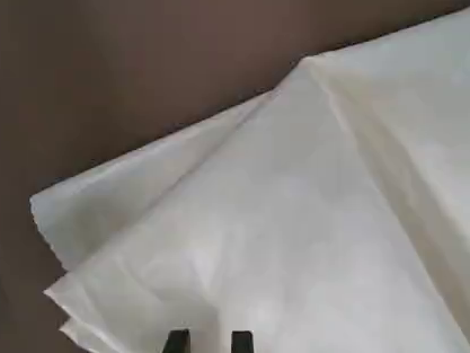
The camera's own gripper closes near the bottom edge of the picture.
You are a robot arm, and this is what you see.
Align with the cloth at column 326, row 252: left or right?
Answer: right
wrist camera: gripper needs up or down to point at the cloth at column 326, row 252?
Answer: up
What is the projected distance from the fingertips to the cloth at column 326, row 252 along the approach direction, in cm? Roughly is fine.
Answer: 10
